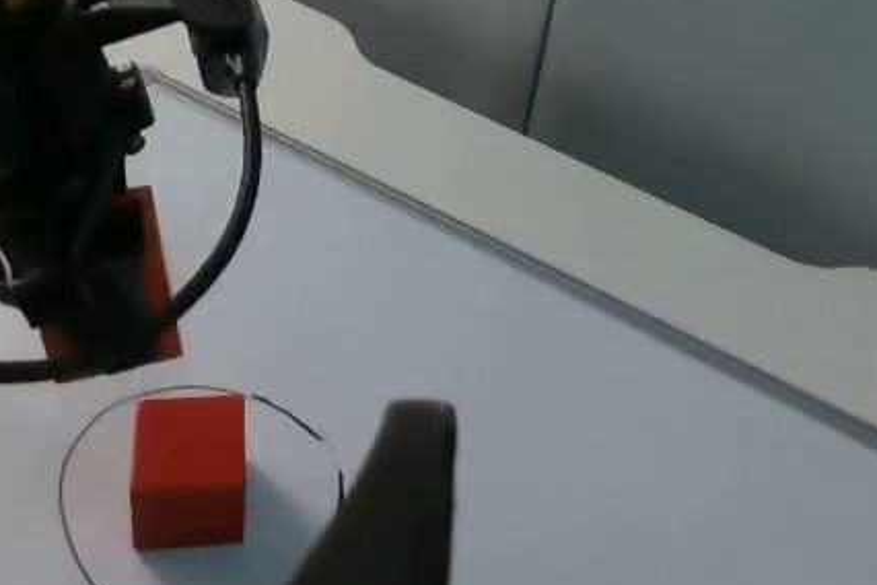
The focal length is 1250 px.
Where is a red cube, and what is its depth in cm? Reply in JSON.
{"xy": [188, 466], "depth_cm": 55.6}
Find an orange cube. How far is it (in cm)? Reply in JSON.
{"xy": [159, 256], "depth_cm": 46.3}
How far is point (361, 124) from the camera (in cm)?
85.5
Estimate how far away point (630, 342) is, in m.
0.723
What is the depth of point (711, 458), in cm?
66.7
